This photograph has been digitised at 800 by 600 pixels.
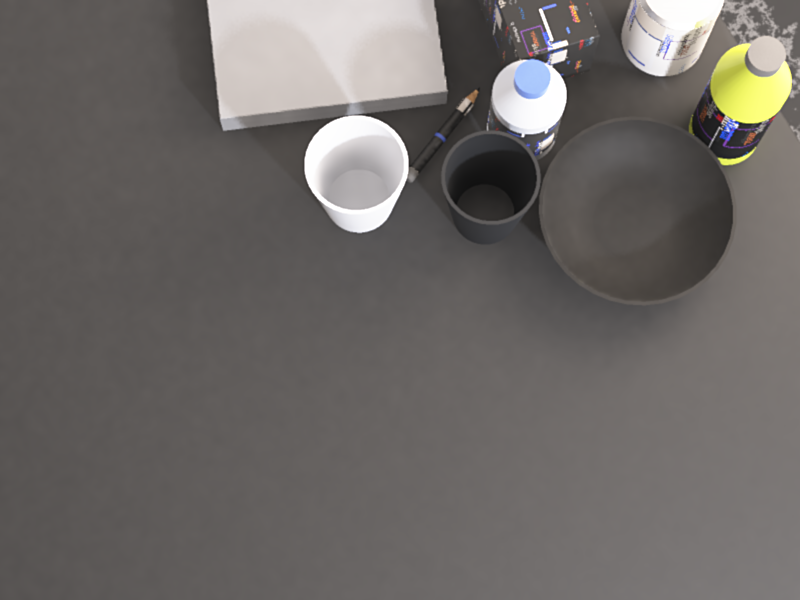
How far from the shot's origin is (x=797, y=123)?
2.28 metres

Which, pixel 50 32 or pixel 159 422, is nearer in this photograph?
pixel 159 422

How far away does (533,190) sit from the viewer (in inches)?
53.45

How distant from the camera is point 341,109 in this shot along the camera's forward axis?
1452 mm

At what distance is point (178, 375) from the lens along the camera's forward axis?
1409 mm

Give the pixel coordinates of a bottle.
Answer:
(742, 99)

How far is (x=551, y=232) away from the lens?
1.41 m

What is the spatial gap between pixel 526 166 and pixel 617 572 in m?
0.35

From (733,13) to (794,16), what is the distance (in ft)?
0.28

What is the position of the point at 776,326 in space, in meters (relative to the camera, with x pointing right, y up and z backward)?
(0.326, -0.023, -1.421)

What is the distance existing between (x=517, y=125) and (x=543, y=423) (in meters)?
0.25

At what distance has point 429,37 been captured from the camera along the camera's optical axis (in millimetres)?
1455

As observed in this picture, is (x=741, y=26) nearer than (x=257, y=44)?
No

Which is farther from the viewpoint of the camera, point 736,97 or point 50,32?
point 50,32

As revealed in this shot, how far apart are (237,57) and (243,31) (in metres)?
0.03

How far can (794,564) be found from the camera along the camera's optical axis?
1.37m

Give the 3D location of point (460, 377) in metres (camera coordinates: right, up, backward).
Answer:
(0.052, -0.066, -1.409)

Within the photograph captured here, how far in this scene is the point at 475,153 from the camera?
1.39 metres
